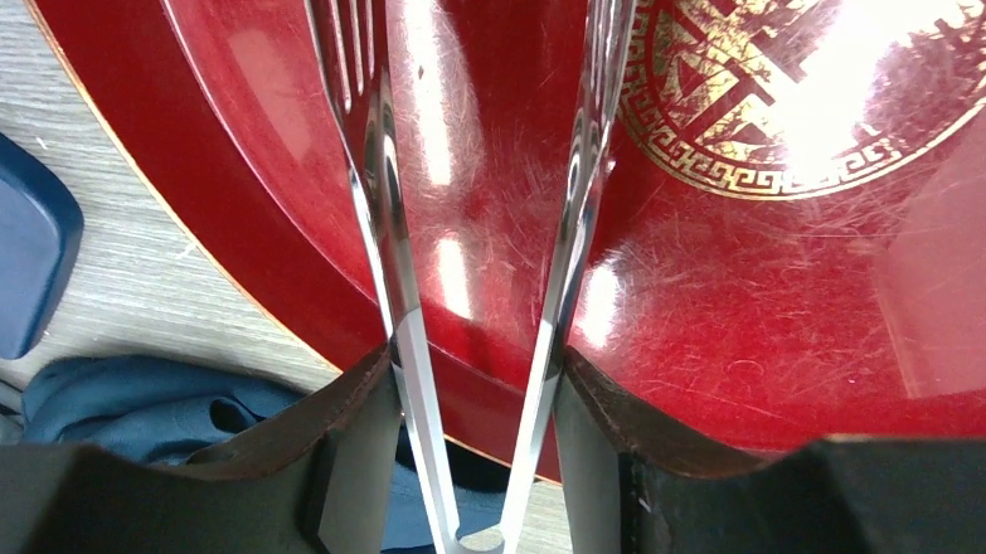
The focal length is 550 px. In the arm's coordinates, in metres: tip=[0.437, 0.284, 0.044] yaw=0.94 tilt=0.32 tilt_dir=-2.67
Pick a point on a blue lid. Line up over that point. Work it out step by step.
Blue lid: pixel (19, 213)
Where the gripper would land: (499, 288)
Error right in the image ≈ -0.180 m
Error up in the image ≈ 0.000 m
Image right, in the arm's axes = (cos(yaw), sin(yaw)) = (cos(0.94), sin(0.94)) = (0.590, 0.808)
Image up, in the arm's axes = (-sin(yaw), cos(yaw)) = (-0.808, 0.590)
Move = error right × image right + error up × image up = -0.180 × (0.590, 0.808) + 0.000 × (-0.808, 0.590) = (-0.106, -0.145) m
Goal = tip + move = (0.437, 0.284) + (-0.106, -0.145) = (0.331, 0.139) m
Length of the move = √((-0.106)² + (-0.145)²) = 0.180 m
Already lined up (within 0.02 m)? 0.180 ≥ 0.02, so no
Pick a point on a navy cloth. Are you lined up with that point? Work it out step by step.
Navy cloth: pixel (145, 406)
Where the gripper would land: (499, 288)
Error right in the image ≈ -0.169 m
Error up in the image ≈ -0.104 m
Image right, in the arm's axes = (cos(yaw), sin(yaw)) = (cos(0.94), sin(0.94)) = (0.590, 0.808)
Image up, in the arm's axes = (-sin(yaw), cos(yaw)) = (-0.808, 0.590)
Move = error right × image right + error up × image up = -0.169 × (0.590, 0.808) + (-0.104) × (-0.808, 0.590) = (-0.016, -0.198) m
Goal = tip + move = (0.437, 0.284) + (-0.016, -0.198) = (0.421, 0.086) m
Length of the move = √((-0.016)² + (-0.198)²) = 0.199 m
Lined up (within 0.02 m)? 0.199 ≥ 0.02, so no
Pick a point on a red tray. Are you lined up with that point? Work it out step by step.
Red tray: pixel (801, 311)
Where the gripper would land: (499, 288)
Error right in the image ≈ 0.082 m
Error up in the image ≈ 0.013 m, after correcting for the viewing angle (in raw pixels, the point is below the landing spot)
Image right, in the arm's axes = (cos(yaw), sin(yaw)) = (cos(0.94), sin(0.94)) = (0.590, 0.808)
Image up, in the arm's axes = (-sin(yaw), cos(yaw)) = (-0.808, 0.590)
Move = error right × image right + error up × image up = 0.082 × (0.590, 0.808) + 0.013 × (-0.808, 0.590) = (0.038, 0.074) m
Goal = tip + move = (0.437, 0.284) + (0.038, 0.074) = (0.475, 0.358) m
Length of the move = √(0.038² + 0.074²) = 0.083 m
Lined up (within 0.02 m)? 0.083 ≥ 0.02, so no
